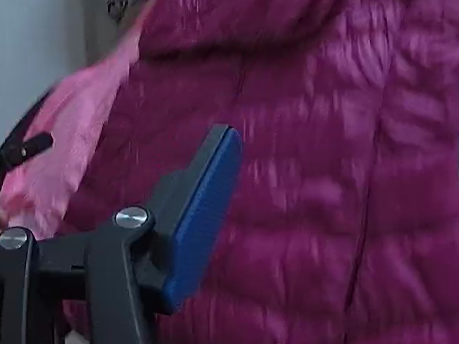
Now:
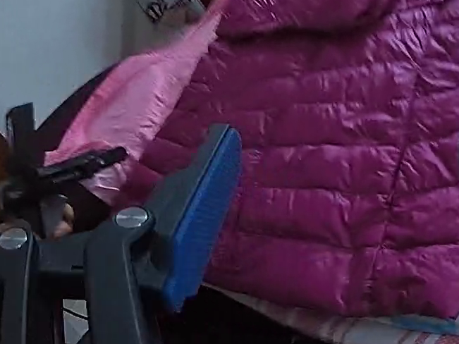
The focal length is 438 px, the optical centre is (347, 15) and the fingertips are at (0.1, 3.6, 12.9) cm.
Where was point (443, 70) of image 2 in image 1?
[415, 113]
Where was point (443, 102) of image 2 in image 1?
[418, 174]
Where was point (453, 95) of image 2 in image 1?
[434, 159]
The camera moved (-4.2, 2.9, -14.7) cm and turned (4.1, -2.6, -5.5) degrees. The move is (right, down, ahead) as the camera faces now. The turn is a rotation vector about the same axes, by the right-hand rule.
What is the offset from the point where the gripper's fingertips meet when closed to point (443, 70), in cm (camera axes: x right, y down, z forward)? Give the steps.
Same point in image 1: (415, 113)
Lens distortion: small
Corrected for the turn = (415, 113) rotated by (-4.1, 2.6, 5.5) degrees = (425, 155)
Shift in y = 155 - 70 = 85 px
Pixels from centre = 155 - 15 = 140 px
Depth = (focal length * move down - pixels from centre * move ahead) / shift = (438 * 2.9 - 140 * (-14.7)) / 85 = (1270.2 - (-2058)) / 85 = 3328.2 / 85 = 39.2 cm
Right of the camera: about 8.7 cm
Down from the camera: about 5.1 cm
Offset = (right, down, depth) - fingertips = (8.7, 5.1, 39.2) - (0.1, 3.6, 12.9) = (8.6, 1.5, 26.3) cm
Between the fingers? no
